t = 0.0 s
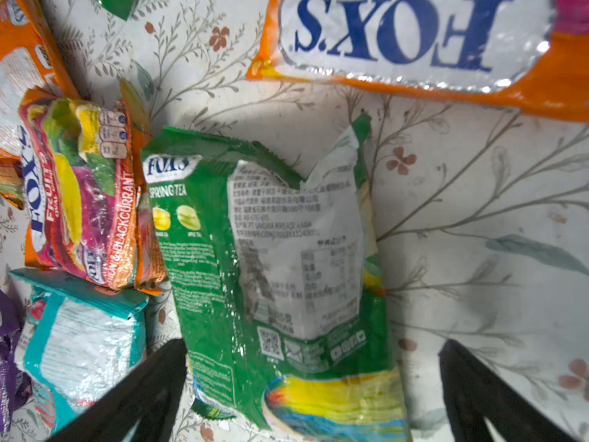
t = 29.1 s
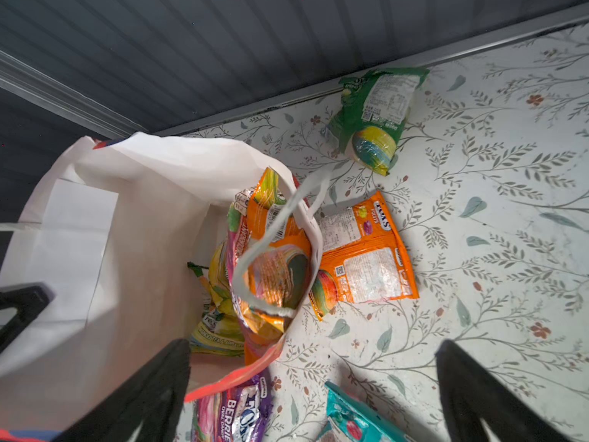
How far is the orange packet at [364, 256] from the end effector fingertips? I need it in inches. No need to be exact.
That's about 9 inches.
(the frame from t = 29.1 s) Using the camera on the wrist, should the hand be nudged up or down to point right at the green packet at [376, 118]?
Needs to go up.
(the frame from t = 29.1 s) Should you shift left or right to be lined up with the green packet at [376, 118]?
Right for the green packet at [376, 118].
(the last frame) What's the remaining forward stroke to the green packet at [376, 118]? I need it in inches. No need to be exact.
Looks like 12 inches.
